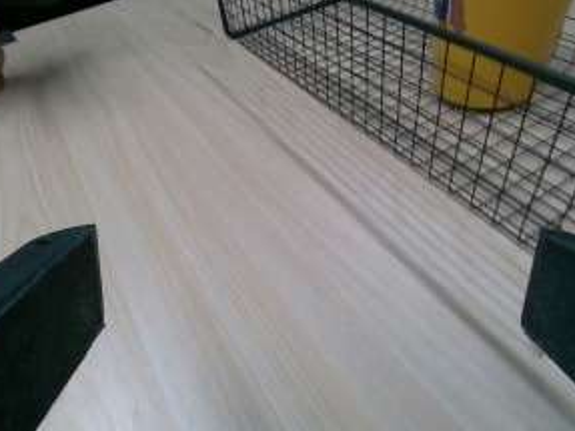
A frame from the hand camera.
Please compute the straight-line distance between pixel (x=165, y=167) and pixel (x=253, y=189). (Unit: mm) About 63 mm.
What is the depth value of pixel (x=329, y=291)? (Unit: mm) About 187 mm.
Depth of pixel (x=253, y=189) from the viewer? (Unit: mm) About 239 mm.
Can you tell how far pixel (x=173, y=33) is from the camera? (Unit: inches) About 16.4 in.
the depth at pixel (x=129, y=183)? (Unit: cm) About 25.5 cm.
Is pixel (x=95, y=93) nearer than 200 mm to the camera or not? No.
